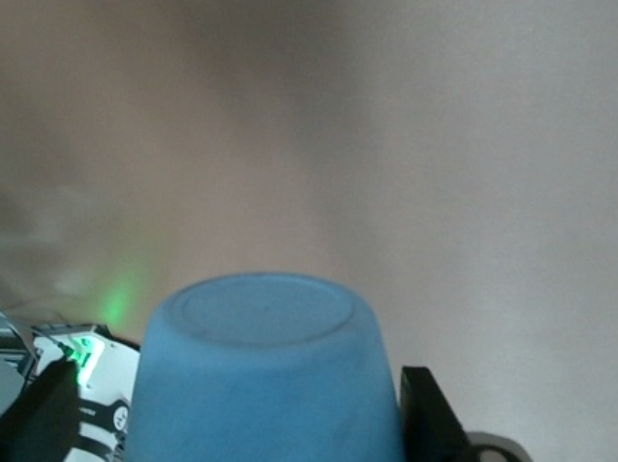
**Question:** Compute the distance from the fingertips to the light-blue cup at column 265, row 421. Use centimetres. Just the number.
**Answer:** 4.2

